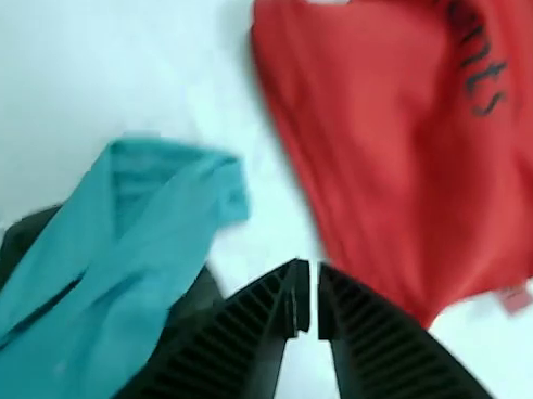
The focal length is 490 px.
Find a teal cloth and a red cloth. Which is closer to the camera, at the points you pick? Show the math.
Teal cloth: pixel (132, 232), depth ≈ 18.6 cm
Red cloth: pixel (478, 114), depth ≈ 20.9 cm
Comparison: 18.6 < 20.9
Answer: teal cloth
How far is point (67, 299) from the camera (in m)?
0.184
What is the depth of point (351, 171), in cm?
21.1
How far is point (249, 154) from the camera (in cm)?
21.0
